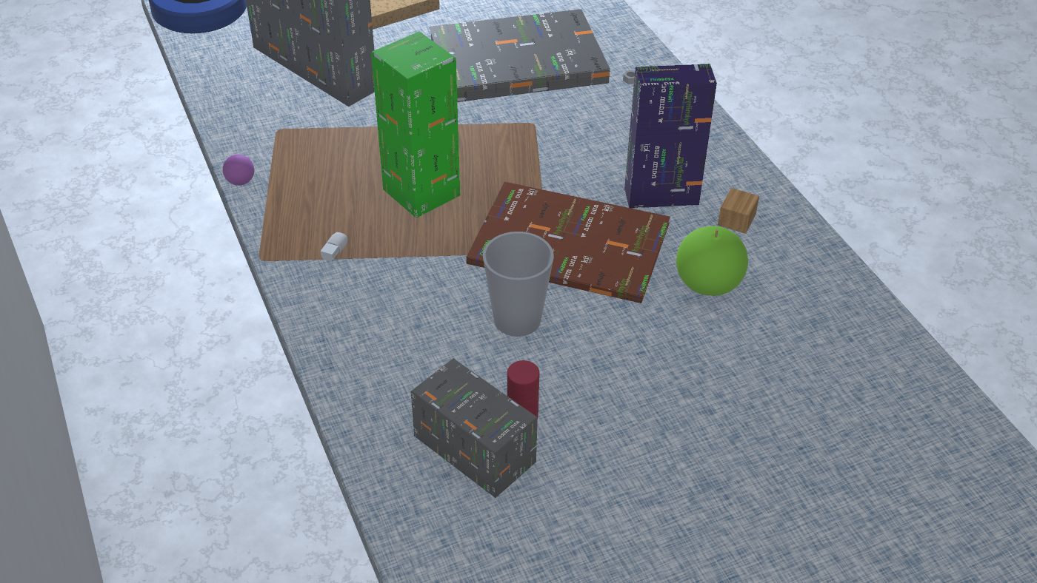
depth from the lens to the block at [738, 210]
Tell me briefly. Roughly 5.0 ft from the viewpoint.
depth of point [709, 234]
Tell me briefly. Roughly 4.7 ft from the viewpoint.
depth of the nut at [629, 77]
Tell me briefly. Roughly 5.8 ft from the viewpoint.
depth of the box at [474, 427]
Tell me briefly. Roughly 4.0 ft from the viewpoint.
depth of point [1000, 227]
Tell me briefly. Roughly 8.2 ft from the viewpoint.
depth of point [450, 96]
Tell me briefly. Roughly 4.9 ft from the viewpoint.
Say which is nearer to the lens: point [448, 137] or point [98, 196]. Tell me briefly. Looks like point [448, 137].
